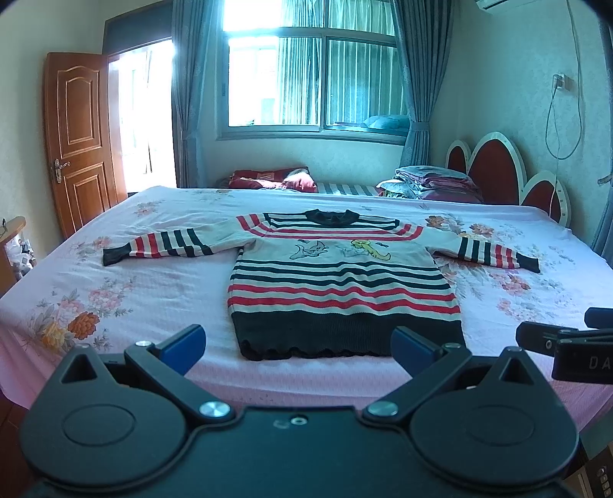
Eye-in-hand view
Given 0.95 metres, is the surface at (448, 147) nearer the camera than that? Reply YES or NO.
NO.
Tell me the distance from the camera to the surface at (250, 166). [metres]
2.27 metres.
Of the surface at (113, 83) and the surface at (137, 135), which lies nearer to the camera?
The surface at (113, 83).
Do you think the surface at (104, 315) or the surface at (277, 171) is closer to the camera?
The surface at (104, 315).
